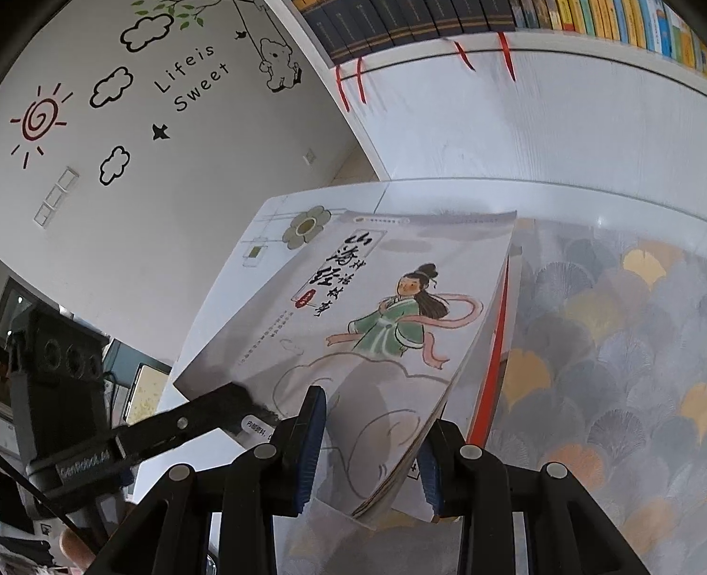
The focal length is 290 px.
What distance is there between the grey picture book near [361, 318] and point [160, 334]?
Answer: 1.340 m
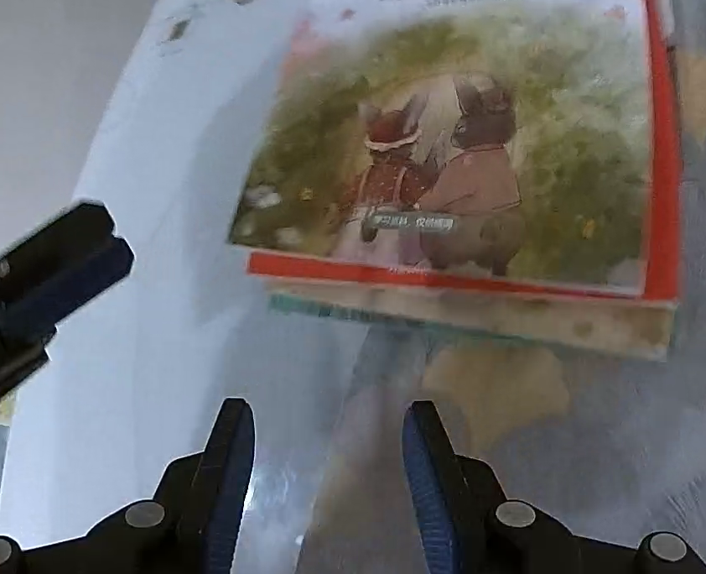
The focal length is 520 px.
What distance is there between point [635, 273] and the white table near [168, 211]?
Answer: 0.292 m
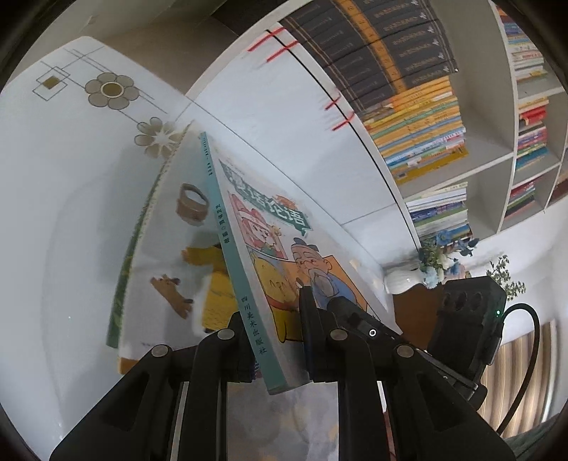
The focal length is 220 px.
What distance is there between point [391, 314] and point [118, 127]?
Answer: 0.972 m
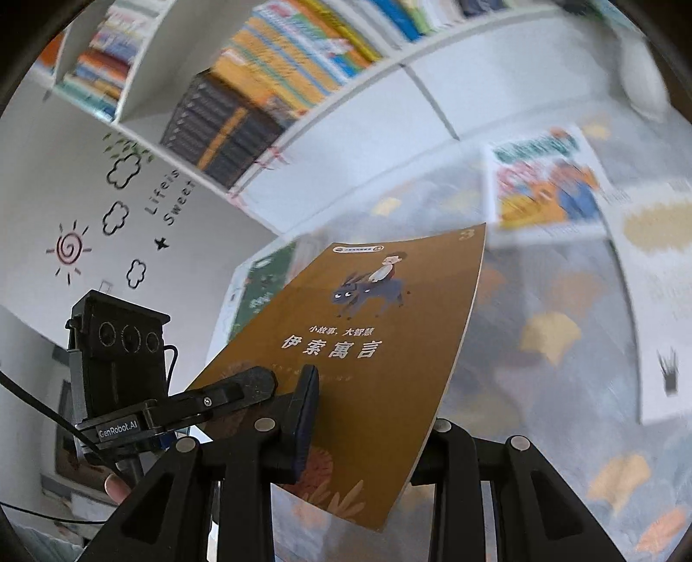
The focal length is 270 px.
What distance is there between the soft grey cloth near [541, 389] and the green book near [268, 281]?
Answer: 0.445 m
